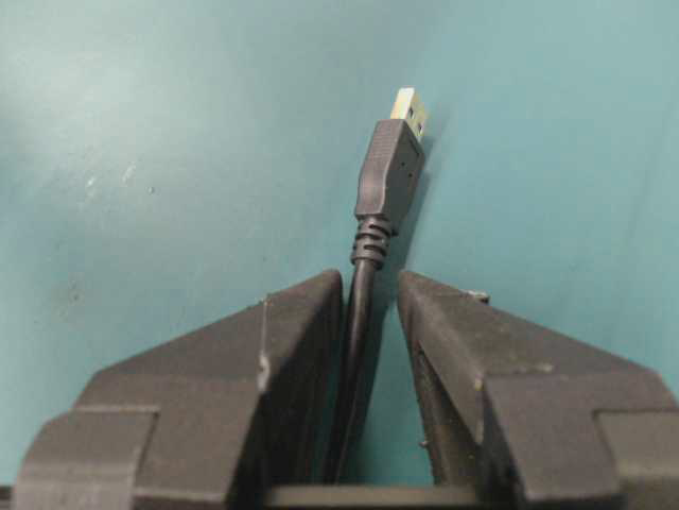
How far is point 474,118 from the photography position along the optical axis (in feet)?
0.590

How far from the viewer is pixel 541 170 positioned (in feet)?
0.575

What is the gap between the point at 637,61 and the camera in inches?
7.49

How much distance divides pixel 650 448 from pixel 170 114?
0.435 ft

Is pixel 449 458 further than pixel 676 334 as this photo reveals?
No

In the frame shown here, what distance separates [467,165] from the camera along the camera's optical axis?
0.174 m

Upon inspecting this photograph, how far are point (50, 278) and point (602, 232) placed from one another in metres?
0.130

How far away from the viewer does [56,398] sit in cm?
14.1

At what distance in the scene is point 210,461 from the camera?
0.077 meters

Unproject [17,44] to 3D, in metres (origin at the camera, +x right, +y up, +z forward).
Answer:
(-0.080, 0.055, 0.173)

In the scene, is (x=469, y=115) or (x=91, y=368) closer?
(x=91, y=368)

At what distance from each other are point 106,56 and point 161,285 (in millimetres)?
64

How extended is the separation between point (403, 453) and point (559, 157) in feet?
0.284

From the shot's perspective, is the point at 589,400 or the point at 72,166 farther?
the point at 72,166

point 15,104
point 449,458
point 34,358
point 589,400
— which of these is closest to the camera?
point 589,400

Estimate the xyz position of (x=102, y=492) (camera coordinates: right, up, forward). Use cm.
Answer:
(-2.5, -2.4, 7.4)

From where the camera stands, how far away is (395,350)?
0.493 ft

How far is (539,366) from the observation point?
94 millimetres

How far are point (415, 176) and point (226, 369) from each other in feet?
0.283

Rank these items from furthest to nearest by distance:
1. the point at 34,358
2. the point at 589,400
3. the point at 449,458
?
the point at 34,358, the point at 449,458, the point at 589,400

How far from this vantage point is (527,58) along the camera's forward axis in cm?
18.9

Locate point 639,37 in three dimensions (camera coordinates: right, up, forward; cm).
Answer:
(8.5, 6.4, 19.3)
